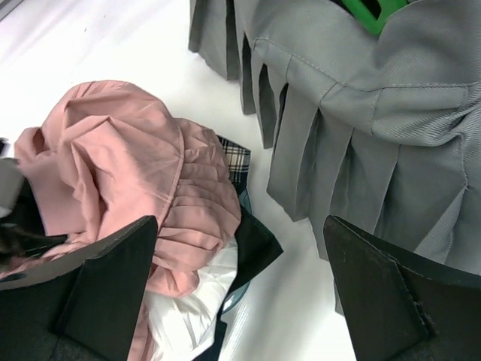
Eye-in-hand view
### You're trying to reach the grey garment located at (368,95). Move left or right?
It's right for the grey garment located at (368,95).

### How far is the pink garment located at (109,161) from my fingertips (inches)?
The fingertips are 6.0in from the pink garment located at (109,161).

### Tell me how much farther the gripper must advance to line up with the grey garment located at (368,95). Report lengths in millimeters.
The grey garment located at (368,95) is 59mm ahead.

